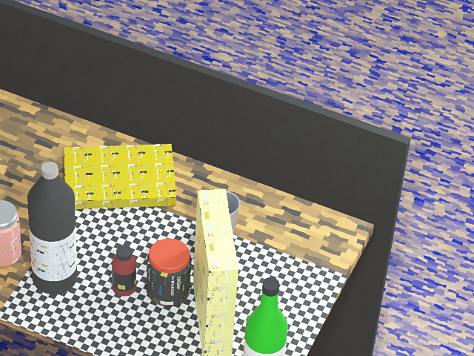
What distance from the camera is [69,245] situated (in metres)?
3.161

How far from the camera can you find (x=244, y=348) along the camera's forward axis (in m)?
3.009

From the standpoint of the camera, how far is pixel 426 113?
5018 millimetres

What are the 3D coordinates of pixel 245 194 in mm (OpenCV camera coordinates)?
(18, 35, 3449)

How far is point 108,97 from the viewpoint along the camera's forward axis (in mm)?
3697

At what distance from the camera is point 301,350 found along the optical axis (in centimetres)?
317.4

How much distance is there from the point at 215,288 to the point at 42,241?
0.368 meters

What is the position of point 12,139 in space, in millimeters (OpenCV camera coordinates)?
(-477, -83, 3527)

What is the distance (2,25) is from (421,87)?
70.23 inches

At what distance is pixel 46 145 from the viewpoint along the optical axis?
3518 millimetres

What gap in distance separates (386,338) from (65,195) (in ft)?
5.143

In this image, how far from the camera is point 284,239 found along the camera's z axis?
336.9 cm

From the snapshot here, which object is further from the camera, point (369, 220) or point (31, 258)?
point (369, 220)

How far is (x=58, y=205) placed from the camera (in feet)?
10.070

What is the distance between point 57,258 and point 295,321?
47.7cm

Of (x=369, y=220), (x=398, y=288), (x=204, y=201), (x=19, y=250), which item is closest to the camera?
(x=204, y=201)

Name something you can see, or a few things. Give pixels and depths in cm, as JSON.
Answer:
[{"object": "box", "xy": [215, 273], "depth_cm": 295.2}]

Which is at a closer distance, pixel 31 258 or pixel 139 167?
pixel 31 258
